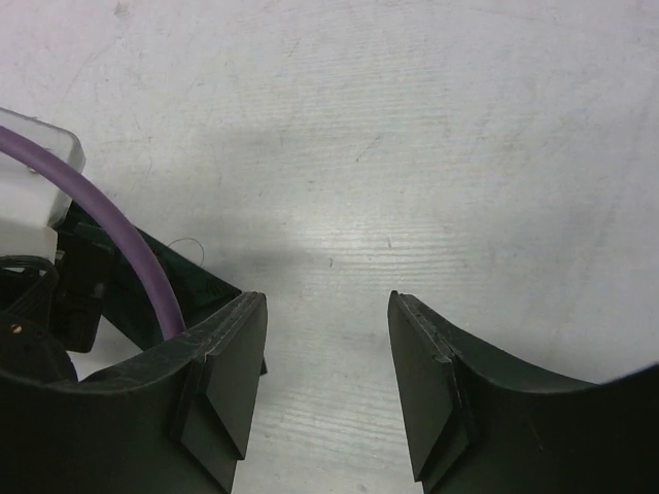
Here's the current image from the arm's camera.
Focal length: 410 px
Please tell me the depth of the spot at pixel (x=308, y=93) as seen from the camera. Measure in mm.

280 millimetres.

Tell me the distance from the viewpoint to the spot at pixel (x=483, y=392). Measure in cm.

6.2 centimetres.

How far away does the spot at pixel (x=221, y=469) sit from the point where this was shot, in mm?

95 millimetres.

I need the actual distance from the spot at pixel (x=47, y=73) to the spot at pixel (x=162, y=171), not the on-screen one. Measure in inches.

7.2 inches.

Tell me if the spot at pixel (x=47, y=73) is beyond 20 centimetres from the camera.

Yep.

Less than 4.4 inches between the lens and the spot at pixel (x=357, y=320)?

Nope.

